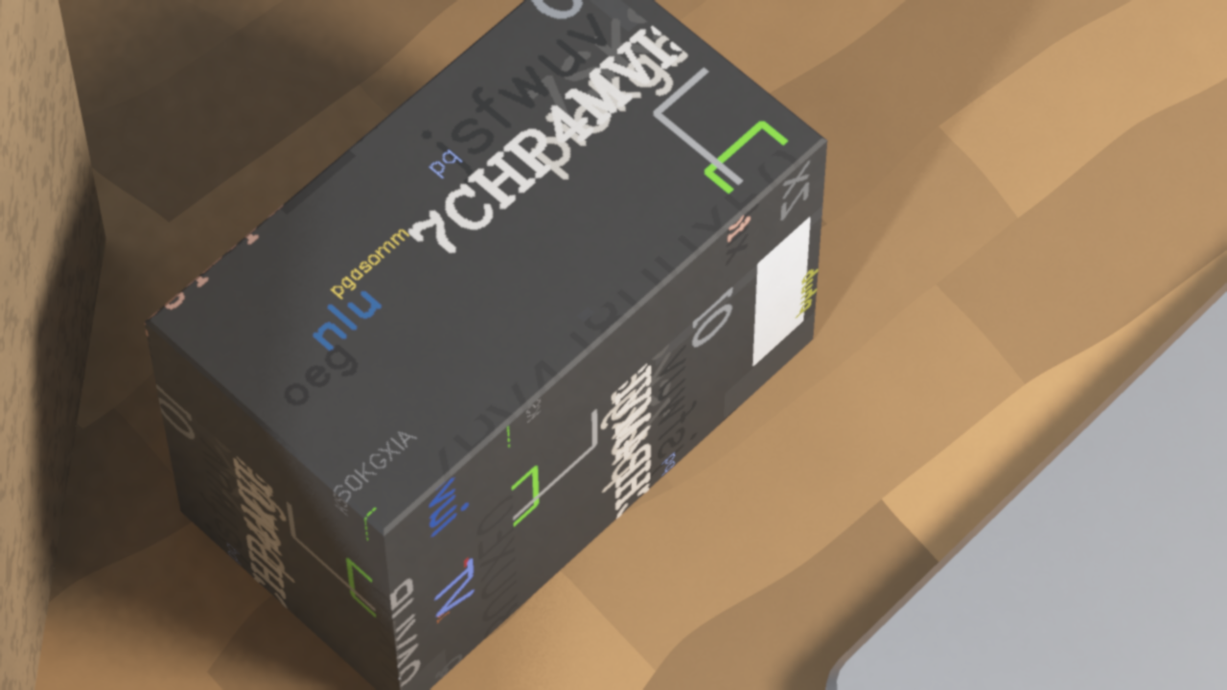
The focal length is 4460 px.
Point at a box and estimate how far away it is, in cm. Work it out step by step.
Pixel: (491, 328)
Endpoints: (231, 556), (752, 80)
Size in pixels = sqrt((752 - 231)**2 + (556 - 80)**2) = 706 px
Physical size ~ 14.4 cm
Distance from the camera = focal length * physical size / size in pixels = 4460 * 14.4 / 706 = 91.0 cm
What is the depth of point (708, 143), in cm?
86.2
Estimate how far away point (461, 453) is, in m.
0.829
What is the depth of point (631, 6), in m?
0.878
